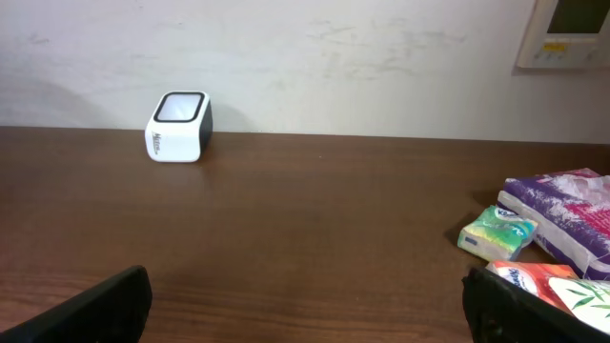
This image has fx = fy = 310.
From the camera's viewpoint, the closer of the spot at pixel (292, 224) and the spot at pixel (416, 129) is the spot at pixel (292, 224).
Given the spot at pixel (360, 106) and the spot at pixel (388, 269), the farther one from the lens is the spot at pixel (360, 106).
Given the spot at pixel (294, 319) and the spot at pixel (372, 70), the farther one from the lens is the spot at pixel (372, 70).
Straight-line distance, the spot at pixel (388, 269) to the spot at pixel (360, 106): 35.2 cm.
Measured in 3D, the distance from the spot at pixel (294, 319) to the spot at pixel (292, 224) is 13.0 cm.
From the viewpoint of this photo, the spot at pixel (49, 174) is 48.6 cm away.
